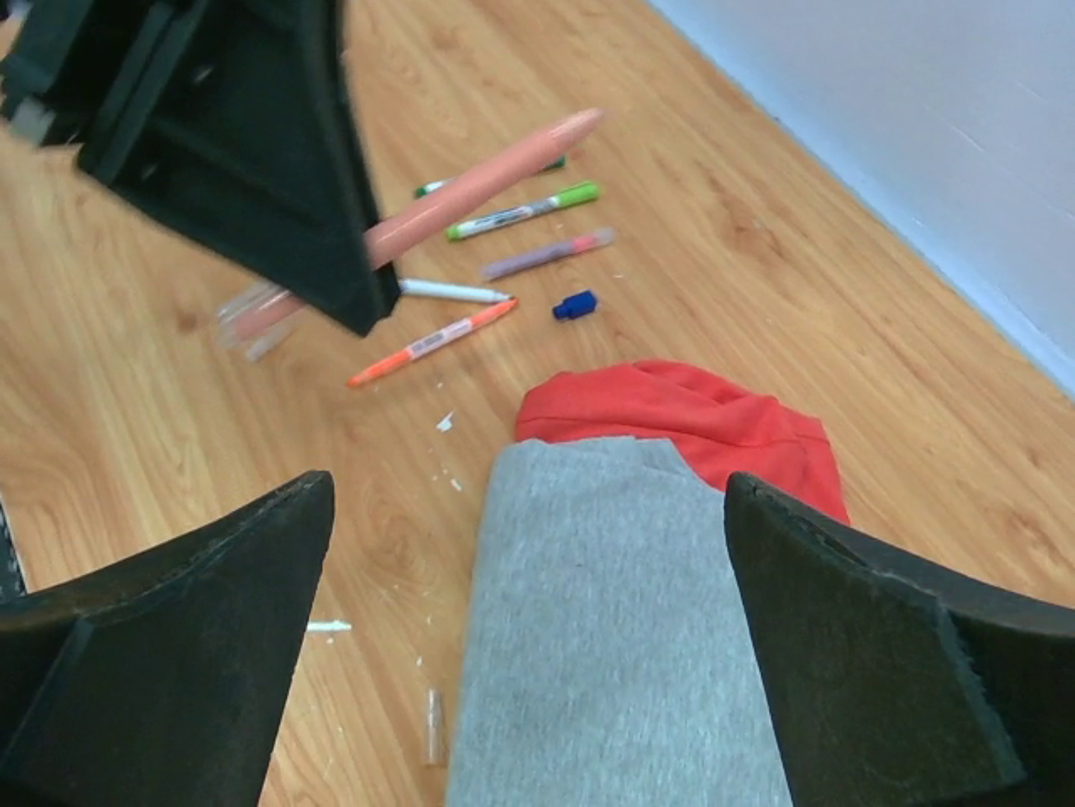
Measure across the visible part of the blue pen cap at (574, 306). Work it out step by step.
Actual span ~ 3.4 cm
Edges: (553, 315), (595, 299)
Span in pixels = sqrt((595 - 553)**2 + (315 - 299)**2) = 45 px
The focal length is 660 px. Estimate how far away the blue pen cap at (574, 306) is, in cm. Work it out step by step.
Distance = focal length * actual span / span in pixels = 660 * 3.4 / 45 = 49.9 cm
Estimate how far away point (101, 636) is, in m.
0.070
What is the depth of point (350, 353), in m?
0.419
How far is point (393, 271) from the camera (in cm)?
21.3
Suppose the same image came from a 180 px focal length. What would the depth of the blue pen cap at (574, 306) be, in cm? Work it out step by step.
Distance = focal length * actual span / span in pixels = 180 * 3.4 / 45 = 13.6 cm
